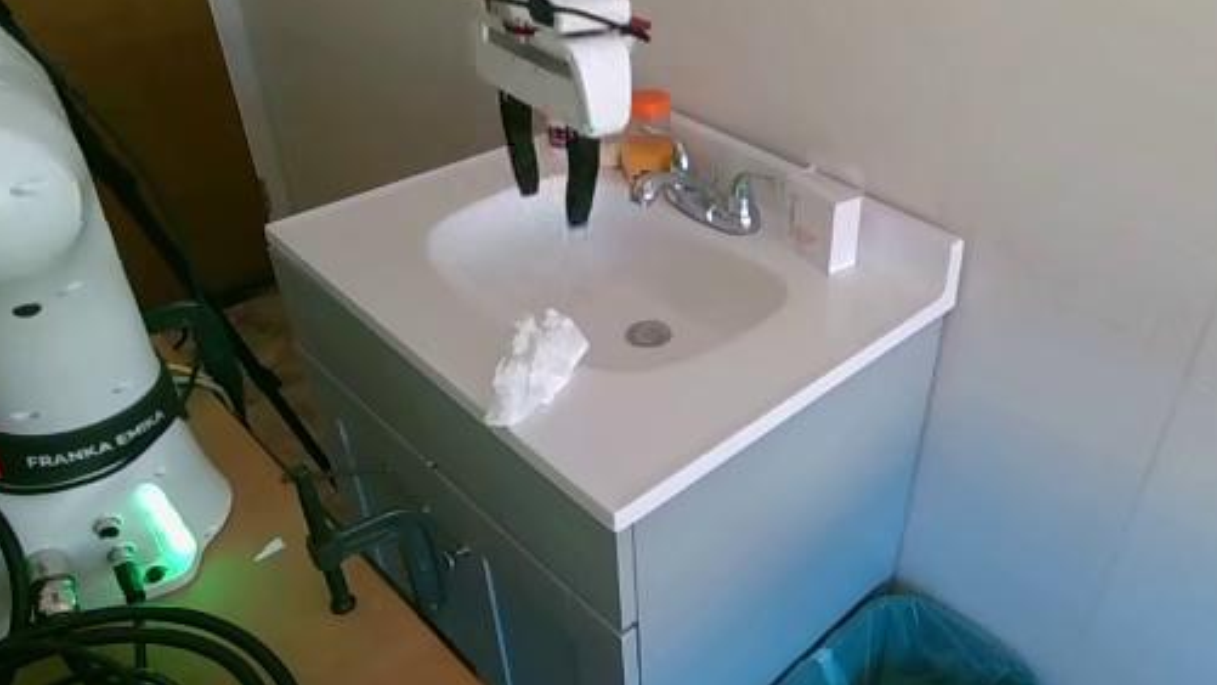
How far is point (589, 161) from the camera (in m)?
0.814
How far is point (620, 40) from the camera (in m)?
0.744
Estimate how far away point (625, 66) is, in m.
0.750
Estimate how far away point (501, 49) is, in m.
0.824
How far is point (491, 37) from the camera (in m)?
0.831
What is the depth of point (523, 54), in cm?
79.8
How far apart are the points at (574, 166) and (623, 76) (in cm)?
9.5
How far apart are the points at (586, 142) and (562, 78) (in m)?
0.058
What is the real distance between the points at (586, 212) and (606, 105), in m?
0.124
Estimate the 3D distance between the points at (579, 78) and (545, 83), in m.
0.063
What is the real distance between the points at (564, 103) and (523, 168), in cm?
13.5
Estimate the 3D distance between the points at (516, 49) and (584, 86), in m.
0.110
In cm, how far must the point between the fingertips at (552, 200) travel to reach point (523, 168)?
4.4
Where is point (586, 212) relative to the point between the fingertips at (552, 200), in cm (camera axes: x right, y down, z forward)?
3.6, 1.5, -2.9
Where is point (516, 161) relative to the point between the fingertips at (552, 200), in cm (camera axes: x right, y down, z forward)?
-3.5, -3.7, 0.7
